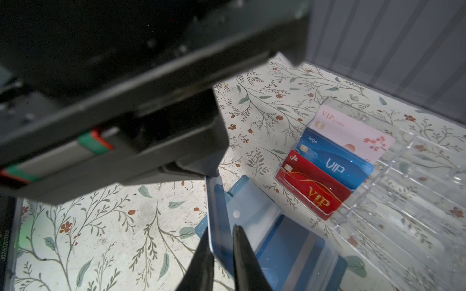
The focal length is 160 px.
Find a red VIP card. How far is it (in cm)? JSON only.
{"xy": [319, 191], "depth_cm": 22.3}
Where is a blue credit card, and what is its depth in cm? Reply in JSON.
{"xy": [350, 170], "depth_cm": 20.3}
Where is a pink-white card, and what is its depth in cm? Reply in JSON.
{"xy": [364, 141], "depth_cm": 20.1}
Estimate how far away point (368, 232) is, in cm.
21.3
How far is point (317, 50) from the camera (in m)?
0.498
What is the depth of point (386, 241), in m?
0.205
